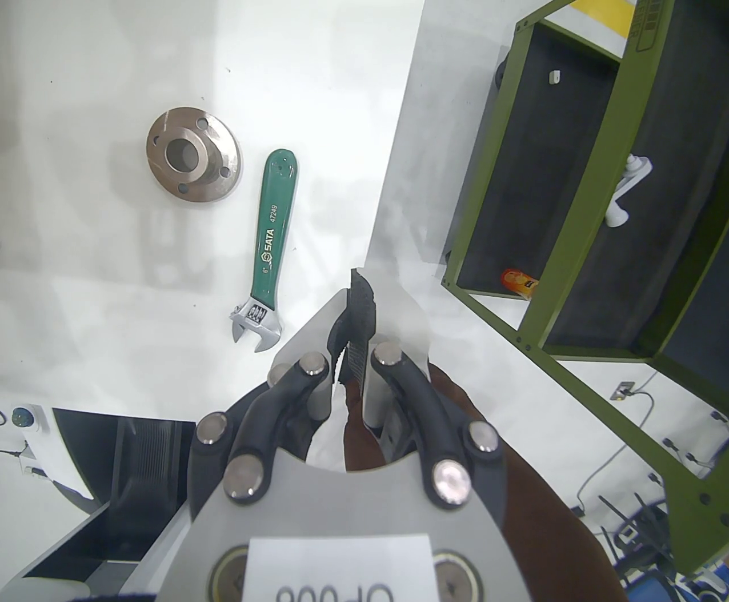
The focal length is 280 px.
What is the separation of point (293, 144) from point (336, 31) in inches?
2.82

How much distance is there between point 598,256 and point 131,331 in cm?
70.2

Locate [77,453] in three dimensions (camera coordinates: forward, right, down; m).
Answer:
(0.545, -0.644, 0.346)

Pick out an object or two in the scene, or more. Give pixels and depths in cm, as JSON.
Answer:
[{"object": "green-handled steel wrench", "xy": [273, 227], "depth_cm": 18.8}]

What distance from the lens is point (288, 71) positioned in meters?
0.16

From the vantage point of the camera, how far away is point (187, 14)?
0.444ft

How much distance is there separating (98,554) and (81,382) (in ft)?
2.25

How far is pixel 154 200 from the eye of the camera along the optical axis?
0.17 metres

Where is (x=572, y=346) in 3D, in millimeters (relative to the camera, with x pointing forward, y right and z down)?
(595, 448, 100)

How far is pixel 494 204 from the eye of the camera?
0.71 m

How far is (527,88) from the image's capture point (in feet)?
2.00

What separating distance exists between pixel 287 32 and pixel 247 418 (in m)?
0.21

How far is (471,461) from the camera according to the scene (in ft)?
0.21

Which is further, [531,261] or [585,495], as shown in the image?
[585,495]

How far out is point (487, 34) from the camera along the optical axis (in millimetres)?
656

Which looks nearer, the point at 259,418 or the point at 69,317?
the point at 259,418

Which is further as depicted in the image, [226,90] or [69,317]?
[69,317]

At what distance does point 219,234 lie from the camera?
192mm
